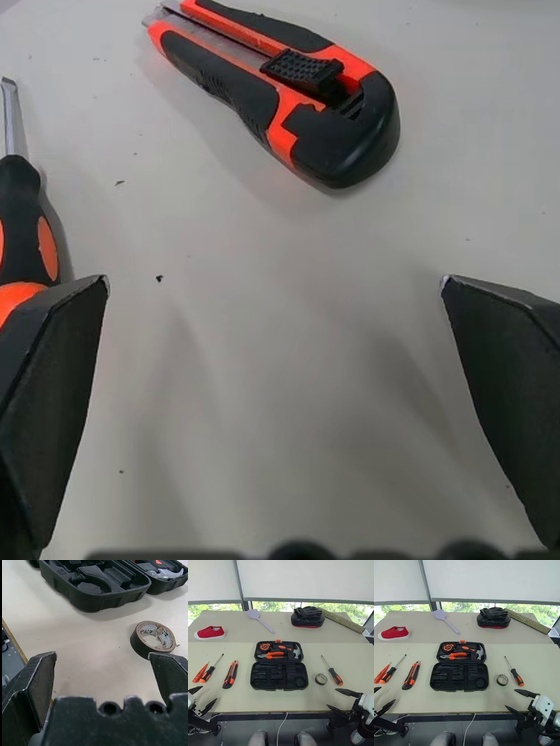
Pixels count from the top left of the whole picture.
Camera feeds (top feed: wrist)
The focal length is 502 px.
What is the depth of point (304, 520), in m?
0.100
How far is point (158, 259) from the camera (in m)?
0.149
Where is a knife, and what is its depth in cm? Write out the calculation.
Location: (275, 83)
Edges: (242, 120), (313, 32)
Size in pixels = √((313 − 242)² + (120 − 32)²) = 113 px
Real size ≈ 3.6 cm
Depth = focal length × real size ÷ size in pixels = 502 × 3.6 ÷ 113 = 16.0 cm
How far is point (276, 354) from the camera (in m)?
0.120
